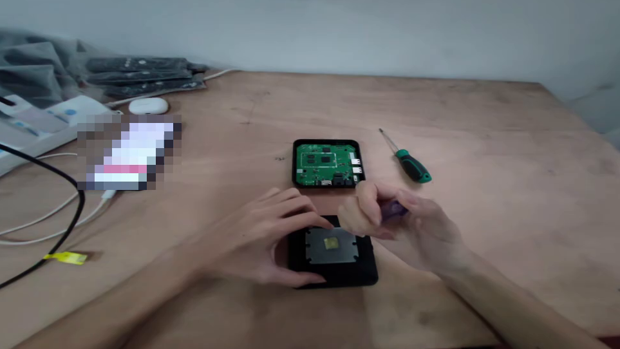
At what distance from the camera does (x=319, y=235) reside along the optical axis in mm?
269

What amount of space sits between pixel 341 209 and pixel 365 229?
0.038 m

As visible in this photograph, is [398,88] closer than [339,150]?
No

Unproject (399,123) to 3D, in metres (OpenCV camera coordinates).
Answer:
(0.177, -0.133, 0.387)

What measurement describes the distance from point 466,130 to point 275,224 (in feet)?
1.423

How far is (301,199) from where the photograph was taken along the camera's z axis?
25.1 cm

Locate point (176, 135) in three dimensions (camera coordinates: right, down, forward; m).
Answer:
(-0.238, -0.092, 0.365)

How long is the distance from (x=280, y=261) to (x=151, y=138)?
13.07 inches

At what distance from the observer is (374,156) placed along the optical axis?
0.348 meters

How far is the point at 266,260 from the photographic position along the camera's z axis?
0.717 feet

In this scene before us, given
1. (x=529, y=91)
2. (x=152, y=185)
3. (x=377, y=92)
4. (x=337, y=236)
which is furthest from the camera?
(x=529, y=91)

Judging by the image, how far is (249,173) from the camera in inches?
12.54

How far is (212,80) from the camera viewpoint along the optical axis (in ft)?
1.408

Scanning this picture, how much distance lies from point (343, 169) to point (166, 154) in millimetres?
312

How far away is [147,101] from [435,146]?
536 millimetres

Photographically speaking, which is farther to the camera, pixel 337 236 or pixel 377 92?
pixel 377 92

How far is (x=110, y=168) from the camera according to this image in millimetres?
312

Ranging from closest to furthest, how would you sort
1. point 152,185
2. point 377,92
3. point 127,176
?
point 127,176
point 152,185
point 377,92

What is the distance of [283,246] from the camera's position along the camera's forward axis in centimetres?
27.3

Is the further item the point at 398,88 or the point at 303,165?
the point at 398,88

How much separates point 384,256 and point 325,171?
0.171 m

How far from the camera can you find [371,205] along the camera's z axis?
0.588 ft

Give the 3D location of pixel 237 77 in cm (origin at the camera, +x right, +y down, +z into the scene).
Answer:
(-16.0, -28.4, 43.7)
